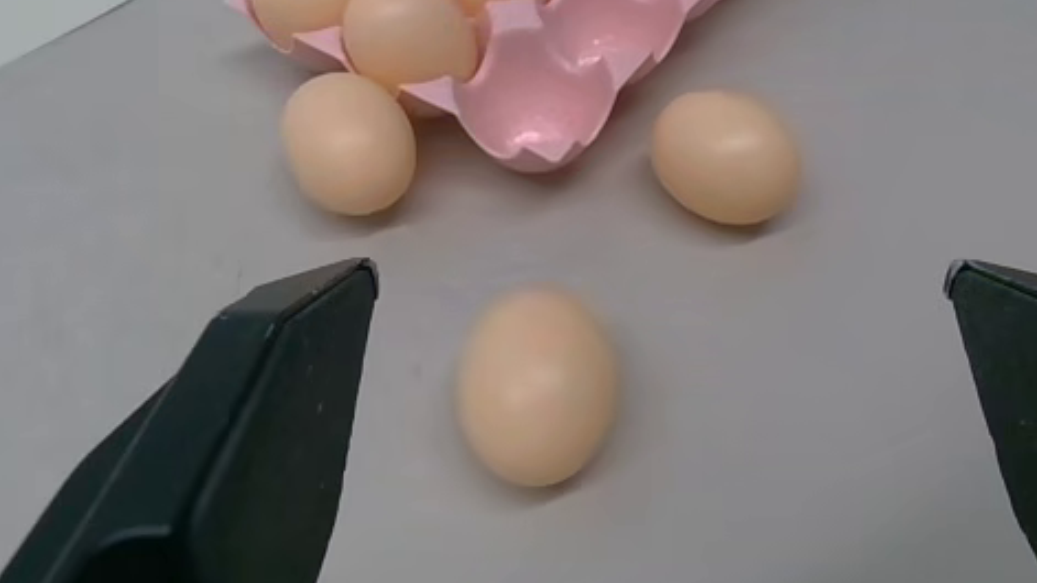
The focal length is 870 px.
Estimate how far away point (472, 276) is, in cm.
25.0
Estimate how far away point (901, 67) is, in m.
0.322
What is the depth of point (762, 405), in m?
0.225
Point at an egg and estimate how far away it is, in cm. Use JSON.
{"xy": [540, 372], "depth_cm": 19.6}
